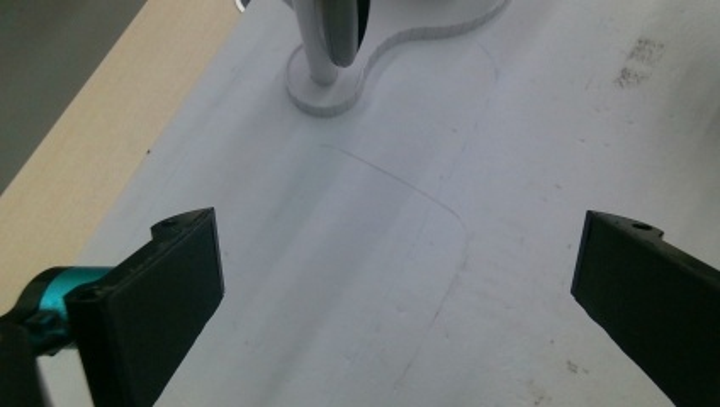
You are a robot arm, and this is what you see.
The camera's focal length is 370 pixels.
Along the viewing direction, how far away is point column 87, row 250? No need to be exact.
260 millimetres
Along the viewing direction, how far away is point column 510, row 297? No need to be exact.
261 millimetres
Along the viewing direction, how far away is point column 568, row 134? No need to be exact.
281 millimetres
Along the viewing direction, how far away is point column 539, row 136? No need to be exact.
280 millimetres
